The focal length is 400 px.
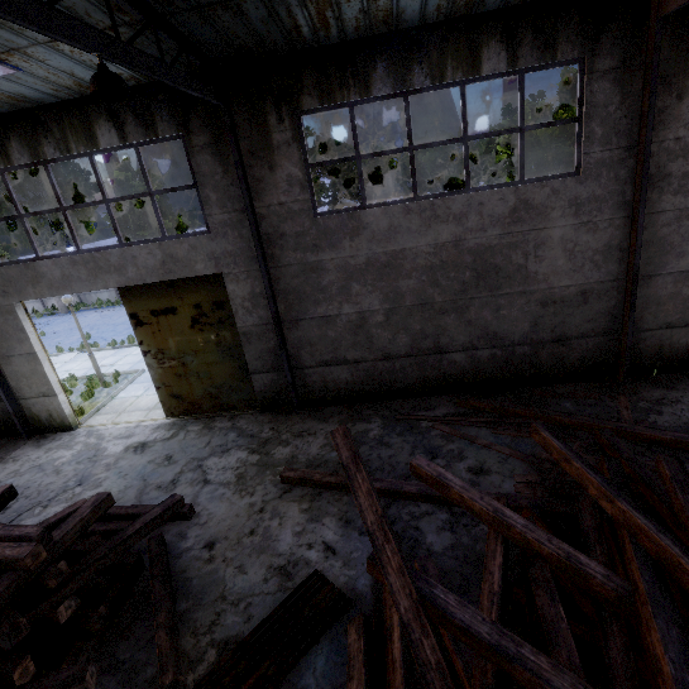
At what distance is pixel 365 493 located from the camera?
4896 millimetres

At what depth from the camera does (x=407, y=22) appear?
712 centimetres

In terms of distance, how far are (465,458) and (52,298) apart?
105ft

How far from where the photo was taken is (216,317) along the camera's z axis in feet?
33.8

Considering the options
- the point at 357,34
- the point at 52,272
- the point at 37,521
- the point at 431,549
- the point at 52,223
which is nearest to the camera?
the point at 431,549

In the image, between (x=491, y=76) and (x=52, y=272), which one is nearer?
(x=491, y=76)

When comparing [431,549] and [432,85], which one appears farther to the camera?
[432,85]

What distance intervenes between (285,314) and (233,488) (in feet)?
13.2

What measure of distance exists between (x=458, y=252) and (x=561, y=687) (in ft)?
24.1

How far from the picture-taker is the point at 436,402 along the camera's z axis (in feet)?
33.0

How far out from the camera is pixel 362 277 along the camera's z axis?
929cm

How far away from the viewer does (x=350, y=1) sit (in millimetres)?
6203

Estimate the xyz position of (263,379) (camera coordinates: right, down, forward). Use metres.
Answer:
(-2.10, 0.91, 10.63)

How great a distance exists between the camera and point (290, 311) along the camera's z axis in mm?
9795

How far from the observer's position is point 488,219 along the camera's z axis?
852cm

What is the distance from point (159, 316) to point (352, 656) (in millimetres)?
8578

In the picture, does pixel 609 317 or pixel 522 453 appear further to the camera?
pixel 609 317

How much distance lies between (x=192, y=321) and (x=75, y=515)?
5.37m

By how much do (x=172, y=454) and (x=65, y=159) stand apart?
7.08m

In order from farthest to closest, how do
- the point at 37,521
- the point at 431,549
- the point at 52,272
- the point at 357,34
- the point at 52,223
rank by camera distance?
the point at 52,223
the point at 52,272
the point at 37,521
the point at 357,34
the point at 431,549

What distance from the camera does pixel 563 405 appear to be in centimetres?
909

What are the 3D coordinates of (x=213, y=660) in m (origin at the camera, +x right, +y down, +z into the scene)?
(-1.70, 4.09, 5.42)

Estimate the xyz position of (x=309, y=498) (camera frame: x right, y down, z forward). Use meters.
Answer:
(-0.67, 2.92, 7.79)
